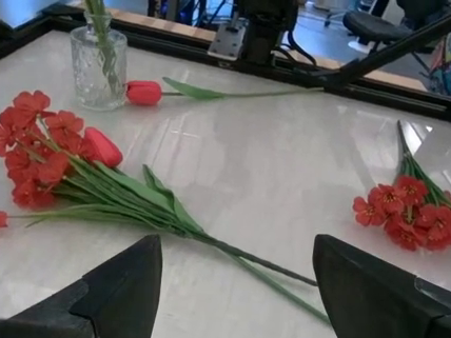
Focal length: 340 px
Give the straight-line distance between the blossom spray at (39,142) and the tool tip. roughly 24.7 centimeters
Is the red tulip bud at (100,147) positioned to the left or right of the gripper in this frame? left
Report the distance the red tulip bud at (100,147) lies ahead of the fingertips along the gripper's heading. roughly 21.6 centimeters
